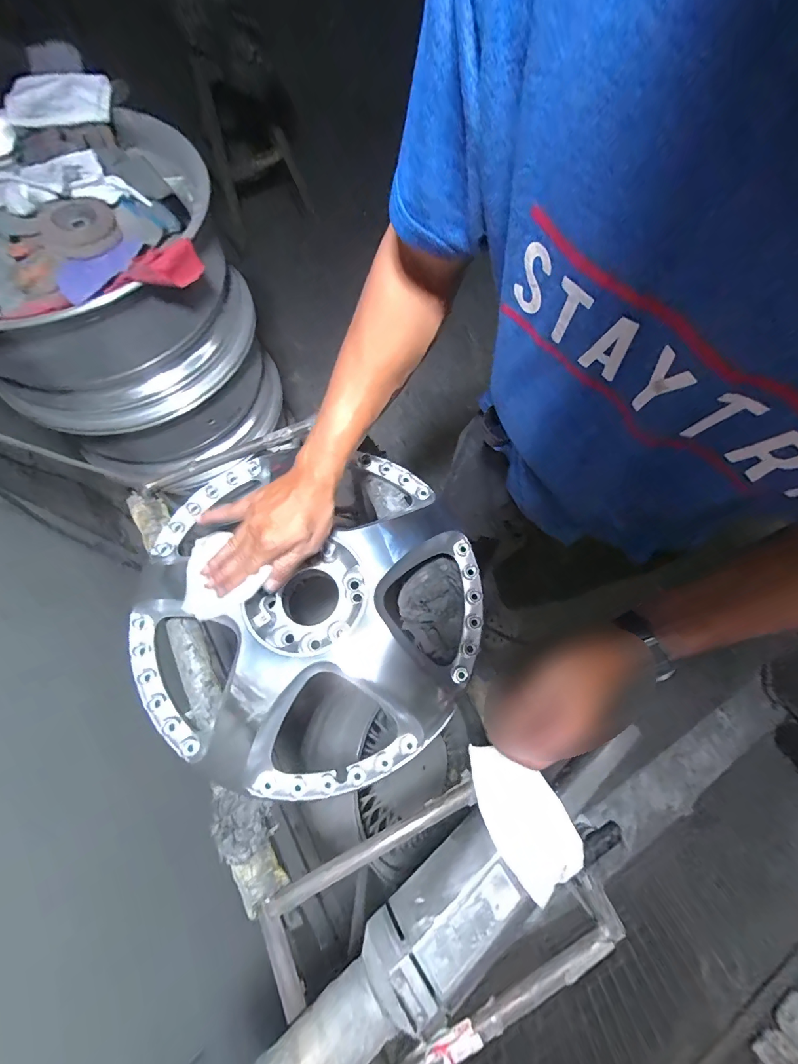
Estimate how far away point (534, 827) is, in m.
0.405
